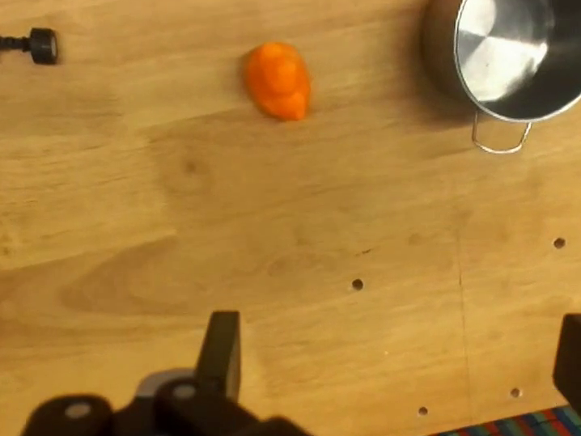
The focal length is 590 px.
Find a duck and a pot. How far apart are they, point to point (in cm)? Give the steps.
Duck: pixel (278, 82), depth ≈ 35.3 cm
Pot: pixel (565, 71), depth ≈ 37.0 cm
Offset in the image plane ≈ 17.9 cm
Depth offset = 37.0 - 35.3 = 1.7 cm
Distance = √(offset in the image plane² + depth offset²) = √(17.9² + 1.7²) = 18.0 cm
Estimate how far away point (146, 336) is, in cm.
45.1
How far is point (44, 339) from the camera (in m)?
0.445
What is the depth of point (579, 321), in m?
0.150
